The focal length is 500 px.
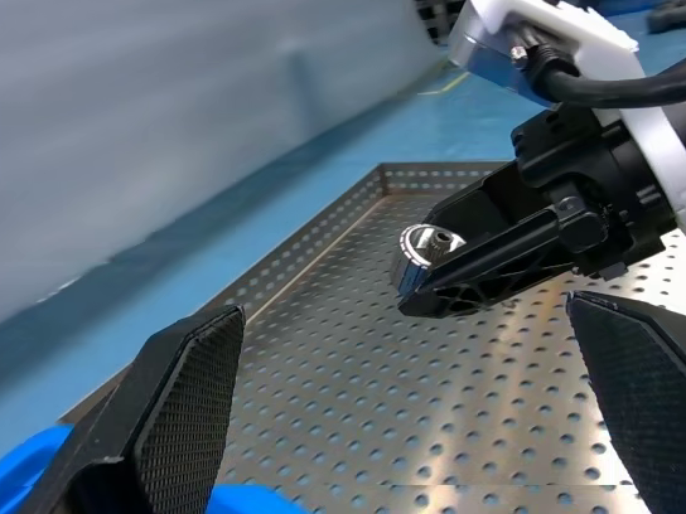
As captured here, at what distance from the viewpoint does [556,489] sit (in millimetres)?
241

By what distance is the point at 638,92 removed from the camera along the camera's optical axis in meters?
0.120

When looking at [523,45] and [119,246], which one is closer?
[523,45]

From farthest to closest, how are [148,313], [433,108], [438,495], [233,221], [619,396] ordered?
[433,108]
[233,221]
[148,313]
[438,495]
[619,396]

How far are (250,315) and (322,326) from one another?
7.8cm

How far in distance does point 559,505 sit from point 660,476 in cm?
18.9

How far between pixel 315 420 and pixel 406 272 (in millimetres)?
144

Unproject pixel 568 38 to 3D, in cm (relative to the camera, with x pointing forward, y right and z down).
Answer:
(14.4, 6.7, -6.5)

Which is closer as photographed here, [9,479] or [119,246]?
[9,479]

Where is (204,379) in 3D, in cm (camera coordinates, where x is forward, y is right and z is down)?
(8.4, -2.3, 2.0)

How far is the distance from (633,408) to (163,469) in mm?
74

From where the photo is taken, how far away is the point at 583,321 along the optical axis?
10.1 cm

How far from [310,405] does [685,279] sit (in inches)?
10.92

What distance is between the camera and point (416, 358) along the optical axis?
0.347 metres

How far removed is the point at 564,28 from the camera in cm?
14.2

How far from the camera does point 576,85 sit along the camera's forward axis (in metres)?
0.131

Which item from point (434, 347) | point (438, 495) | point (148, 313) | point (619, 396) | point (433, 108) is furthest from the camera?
point (433, 108)

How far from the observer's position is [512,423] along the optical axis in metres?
0.279

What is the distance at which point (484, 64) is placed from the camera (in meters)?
0.154

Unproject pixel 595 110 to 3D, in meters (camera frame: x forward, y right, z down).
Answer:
(0.161, 0.084, -0.049)

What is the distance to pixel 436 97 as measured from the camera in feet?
3.046

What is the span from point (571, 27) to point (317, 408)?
263mm

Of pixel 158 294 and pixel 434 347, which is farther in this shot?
pixel 158 294
